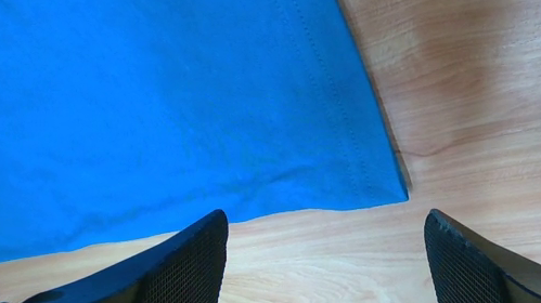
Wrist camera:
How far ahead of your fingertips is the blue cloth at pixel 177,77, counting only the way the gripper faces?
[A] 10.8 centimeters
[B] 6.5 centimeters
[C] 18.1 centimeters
B
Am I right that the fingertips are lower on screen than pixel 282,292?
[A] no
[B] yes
A
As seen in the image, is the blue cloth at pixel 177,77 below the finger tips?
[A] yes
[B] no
B
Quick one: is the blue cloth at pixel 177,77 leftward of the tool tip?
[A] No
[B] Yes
B
